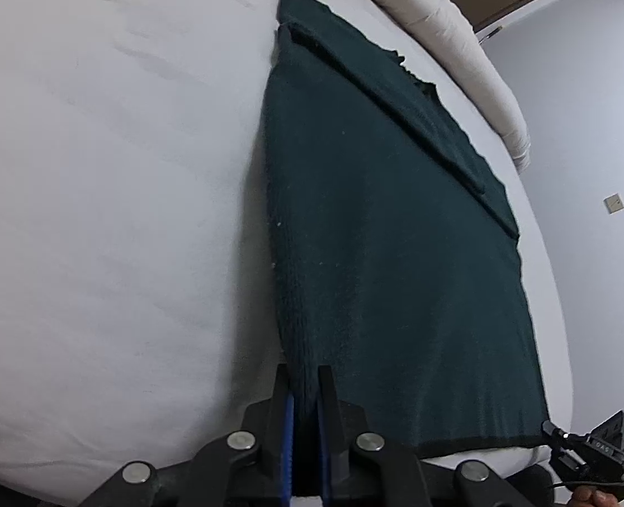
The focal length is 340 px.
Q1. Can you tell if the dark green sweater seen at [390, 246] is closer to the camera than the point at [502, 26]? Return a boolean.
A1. True

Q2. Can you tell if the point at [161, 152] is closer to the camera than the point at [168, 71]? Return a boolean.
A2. True

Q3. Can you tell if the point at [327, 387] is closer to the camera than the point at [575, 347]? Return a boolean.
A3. True

